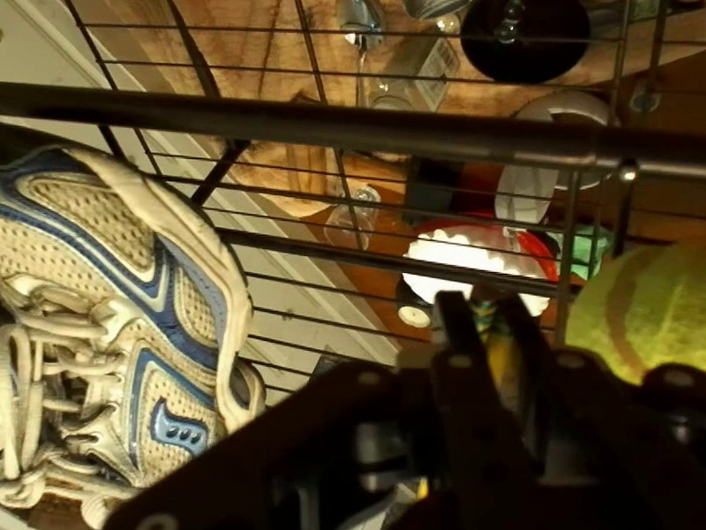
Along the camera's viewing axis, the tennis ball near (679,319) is 0.176 metres out.
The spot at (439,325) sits 0.153 metres from the camera.
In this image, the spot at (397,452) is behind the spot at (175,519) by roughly 0.037 metres.
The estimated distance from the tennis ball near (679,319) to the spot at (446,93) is 0.402 metres.
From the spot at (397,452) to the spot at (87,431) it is 0.225 metres.
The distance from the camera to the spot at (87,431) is 0.300 metres.
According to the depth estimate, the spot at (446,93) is 0.545 metres from the camera.
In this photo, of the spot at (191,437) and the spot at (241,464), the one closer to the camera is the spot at (241,464).
